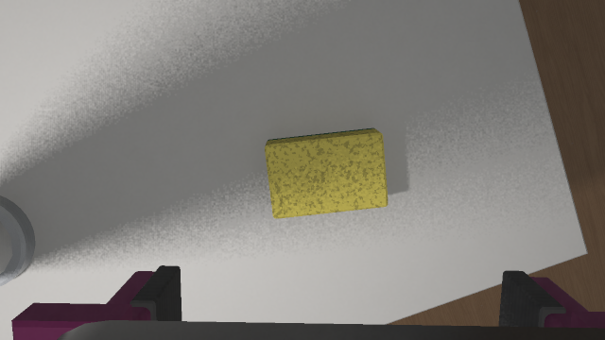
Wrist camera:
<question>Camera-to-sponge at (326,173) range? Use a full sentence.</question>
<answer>The distance between the lens and the sponge at (326,173) is 435 millimeters.</answer>
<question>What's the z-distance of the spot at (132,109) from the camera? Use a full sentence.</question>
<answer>From the lens, the spot at (132,109) is about 457 millimeters away.</answer>
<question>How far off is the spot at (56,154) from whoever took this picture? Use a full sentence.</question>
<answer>Looking through the camera, the spot at (56,154) is about 463 millimeters away.</answer>
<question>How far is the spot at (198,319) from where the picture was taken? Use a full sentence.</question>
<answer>From the viewpoint of this photo, the spot at (198,319) is 499 millimeters away.</answer>
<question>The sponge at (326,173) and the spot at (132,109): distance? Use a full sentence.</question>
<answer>The distance separating the sponge at (326,173) and the spot at (132,109) is roughly 185 millimeters.</answer>
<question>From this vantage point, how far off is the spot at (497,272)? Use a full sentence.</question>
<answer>In this image, the depth of the spot at (497,272) is roughly 496 millimeters.</answer>
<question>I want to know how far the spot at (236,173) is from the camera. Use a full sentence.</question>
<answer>The z-distance from the camera to the spot at (236,173) is 471 millimeters.</answer>
